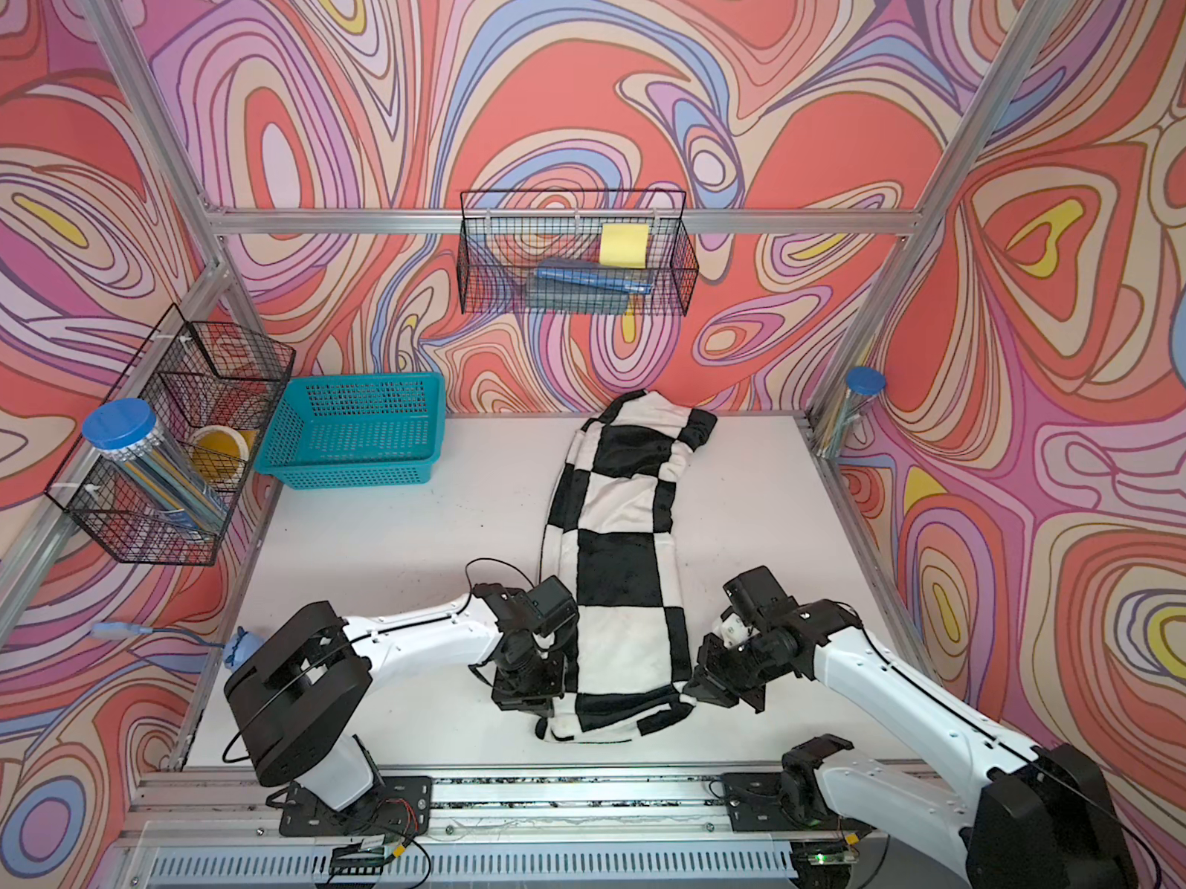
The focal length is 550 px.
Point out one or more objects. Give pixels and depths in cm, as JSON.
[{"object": "teal plastic basket", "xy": [395, 435], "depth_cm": 119.4}]
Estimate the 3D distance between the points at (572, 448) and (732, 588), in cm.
51.4
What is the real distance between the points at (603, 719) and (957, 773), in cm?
43.4
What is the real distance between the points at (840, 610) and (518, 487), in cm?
62.9
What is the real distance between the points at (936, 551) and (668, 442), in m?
0.487
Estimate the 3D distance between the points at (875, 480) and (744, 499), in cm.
25.2
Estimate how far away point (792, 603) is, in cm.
67.5
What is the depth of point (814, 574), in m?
0.983
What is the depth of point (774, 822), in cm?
73.2
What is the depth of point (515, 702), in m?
0.731
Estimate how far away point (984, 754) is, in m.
0.439
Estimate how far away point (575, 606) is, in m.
0.713
